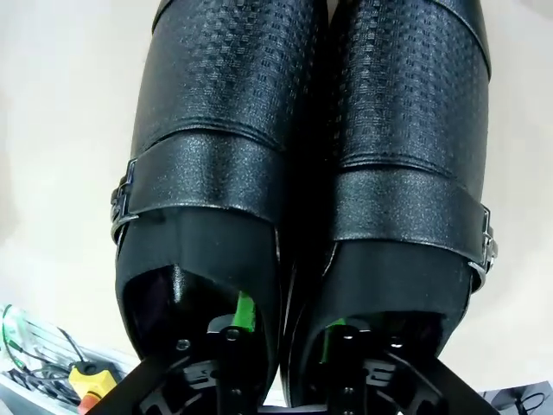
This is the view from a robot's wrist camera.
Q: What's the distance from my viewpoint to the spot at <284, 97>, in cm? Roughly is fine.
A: 10 cm
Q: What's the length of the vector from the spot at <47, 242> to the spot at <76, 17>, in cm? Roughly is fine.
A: 17 cm
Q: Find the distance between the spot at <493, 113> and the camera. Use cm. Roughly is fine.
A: 14 cm
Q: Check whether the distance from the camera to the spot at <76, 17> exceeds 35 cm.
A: no
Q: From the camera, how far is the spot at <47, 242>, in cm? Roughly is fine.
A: 20 cm
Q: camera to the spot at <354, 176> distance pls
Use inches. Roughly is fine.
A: 4 in
